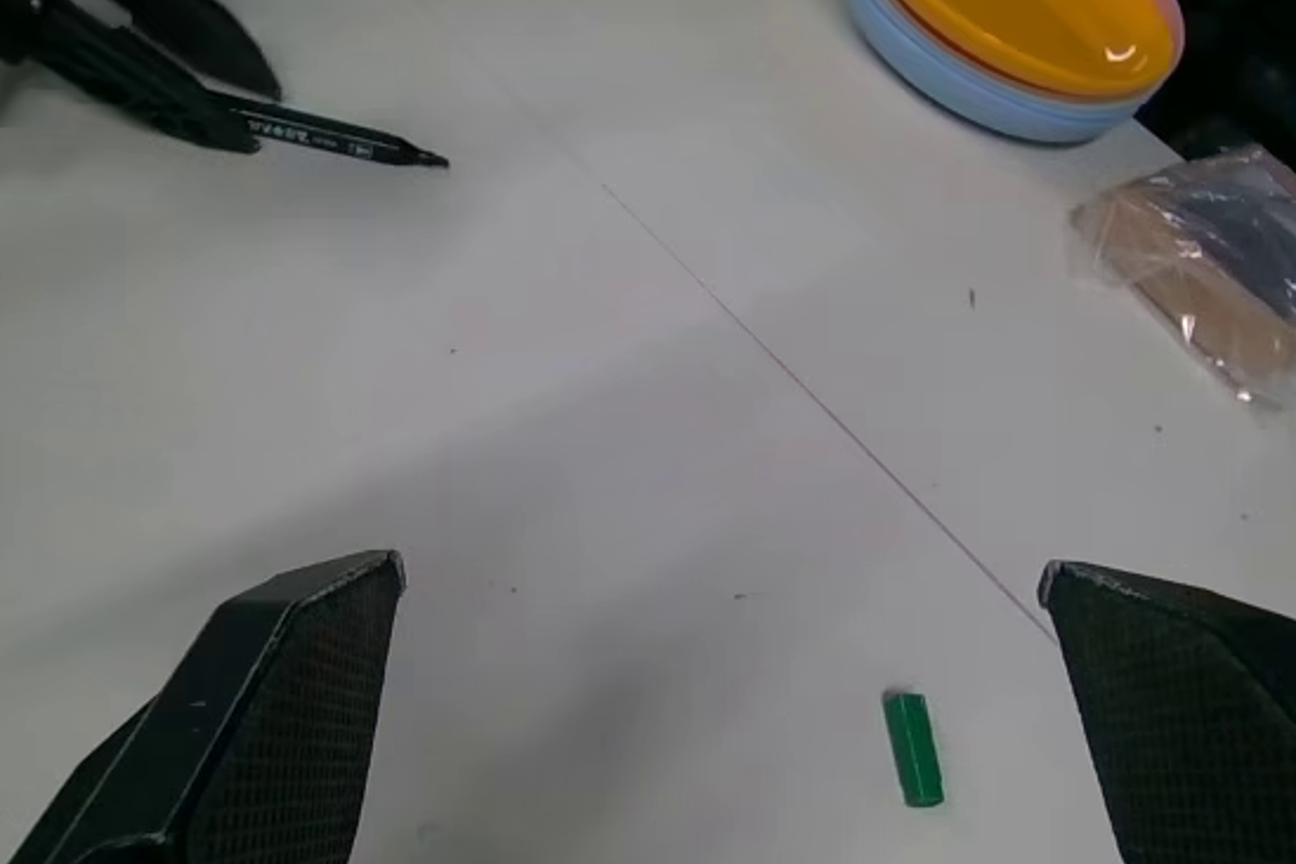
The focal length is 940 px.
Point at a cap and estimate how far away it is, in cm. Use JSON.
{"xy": [912, 747], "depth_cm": 27.8}
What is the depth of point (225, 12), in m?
0.353
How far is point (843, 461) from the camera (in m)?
0.358
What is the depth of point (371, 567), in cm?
9.5
